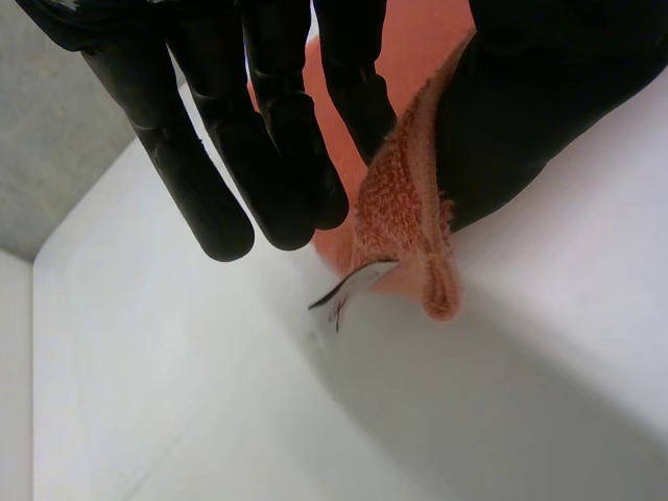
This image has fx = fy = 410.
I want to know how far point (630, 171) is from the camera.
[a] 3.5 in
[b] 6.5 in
[b] 6.5 in
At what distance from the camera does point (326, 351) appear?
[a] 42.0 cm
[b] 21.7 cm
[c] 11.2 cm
[b] 21.7 cm
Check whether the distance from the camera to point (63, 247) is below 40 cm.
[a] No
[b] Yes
[a] No
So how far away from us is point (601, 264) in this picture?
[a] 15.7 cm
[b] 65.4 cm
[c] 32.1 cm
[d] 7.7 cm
[a] 15.7 cm
